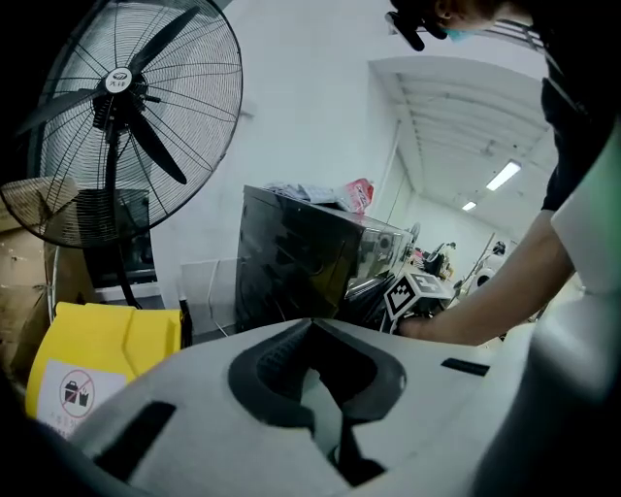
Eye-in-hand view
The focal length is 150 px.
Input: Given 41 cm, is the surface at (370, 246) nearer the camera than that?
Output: yes
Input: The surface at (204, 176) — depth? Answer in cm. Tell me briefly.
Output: About 39.8 cm from the camera.
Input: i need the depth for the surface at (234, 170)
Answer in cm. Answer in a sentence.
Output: That's 66.2 cm.
